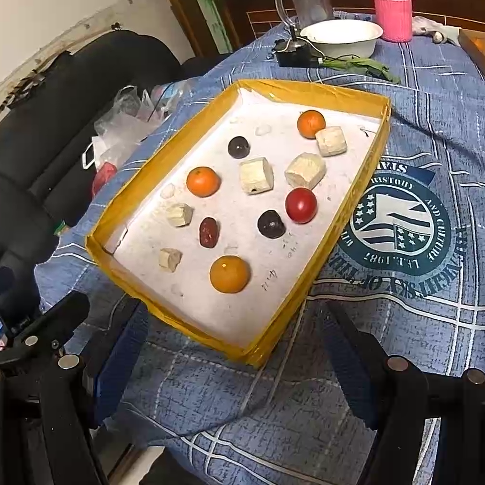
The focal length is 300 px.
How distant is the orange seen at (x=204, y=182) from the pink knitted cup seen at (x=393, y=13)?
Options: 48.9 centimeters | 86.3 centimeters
48.9 centimeters
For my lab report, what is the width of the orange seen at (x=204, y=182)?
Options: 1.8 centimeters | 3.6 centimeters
3.6 centimeters
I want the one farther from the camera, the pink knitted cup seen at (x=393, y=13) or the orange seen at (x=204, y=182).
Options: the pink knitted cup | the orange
the pink knitted cup
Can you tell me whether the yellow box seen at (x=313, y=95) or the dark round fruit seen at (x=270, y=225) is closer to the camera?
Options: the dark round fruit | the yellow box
the dark round fruit
